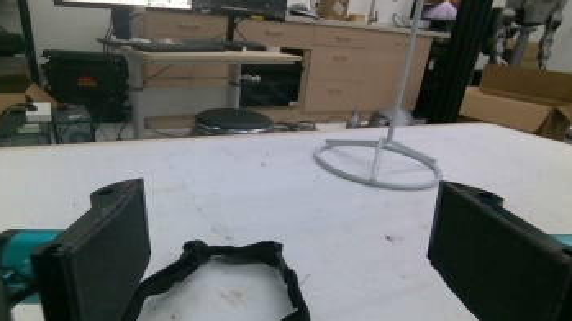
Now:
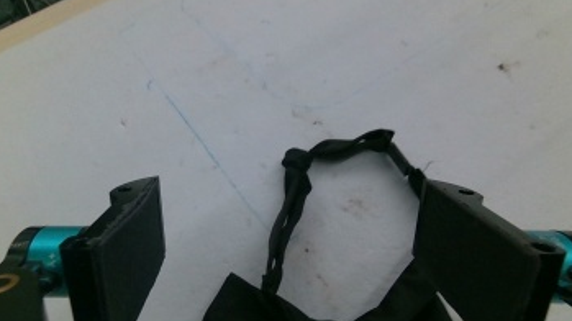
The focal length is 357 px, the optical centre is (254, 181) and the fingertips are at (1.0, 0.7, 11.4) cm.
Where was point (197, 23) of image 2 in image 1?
[170, 168]
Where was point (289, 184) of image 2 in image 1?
[181, 258]
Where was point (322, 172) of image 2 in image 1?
[216, 268]
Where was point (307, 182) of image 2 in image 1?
[196, 260]
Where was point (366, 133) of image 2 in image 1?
[260, 243]
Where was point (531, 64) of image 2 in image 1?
[411, 241]
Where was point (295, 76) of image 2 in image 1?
[226, 209]
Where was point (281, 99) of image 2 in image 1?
[208, 219]
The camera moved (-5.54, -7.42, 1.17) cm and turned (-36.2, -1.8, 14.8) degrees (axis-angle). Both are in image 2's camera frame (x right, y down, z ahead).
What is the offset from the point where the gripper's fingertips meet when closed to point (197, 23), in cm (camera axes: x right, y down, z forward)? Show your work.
Match in image 1: (170, 168)
Lens distortion: small
Without the rotation = (170, 168) rotated by (36.2, 1.8, -14.8) degrees = (128, -66)
Shift in y = -66 − 23 = -89 px
Pixels from centre = -66 − 181 = -247 px
Depth = (focal length × move down − pixels from centre × move ahead) ÷ shift = (357 × (-7.42) − (-247) × 1.17) ÷ (-89) = (-2648.94 − (-288.99)) ÷ (-89) = -2359.95 ÷ (-89) = 26.5 cm
Right of the camera = (x − centre x) × depth ÷ focal length = (197 − 254) × 26.5 ÷ 357 = -4.2 cm
Down from the camera = (y − centre y) × depth ÷ focal length = (23 − 181) × 26.5 ÷ 357 = -11.7 cm
Offset = (right, down, depth) − fingertips = (-4.2, -11.7, 26.5) − (1.0, 0.7, 11.4) = (-5.2, -12.4, 15.1) cm
If I closed now, would that point be between the fingertips? no
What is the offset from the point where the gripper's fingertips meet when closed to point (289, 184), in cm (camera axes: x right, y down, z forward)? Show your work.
Match in image 1: (181, 258)
Lens distortion: small
Without the rotation = (181, 258) rotated by (36.2, 1.8, -14.8) degrees = (182, 41)
Shift in y = 41 − 184 = -143 px
Pixels from centre = 41 − 181 = -140 px
Depth = (focal length × move down − pixels from centre × move ahead) ÷ shift = (357 × (-7.42) − (-140) × 1.17) ÷ (-143) = (-2648.94 − (-163.8)) ÷ (-143) = -2485.14 ÷ (-143) = 17.4 cm
Right of the camera = (x − centre x) × depth ÷ focal length = (289 − 254) × 17.4 ÷ 357 = 1.7 cm
Down from the camera = (y − centre y) × depth ÷ focal length = (184 − 181) × 17.4 ÷ 357 = 0.1 cm
Offset = (right, down, depth) − fingertips = (1.7, 0.1, 17.4) − (1.0, 0.7, 11.4) = (0.7, -0.6, 6.0) cm
If I closed now, would that point be between the fingertips? no
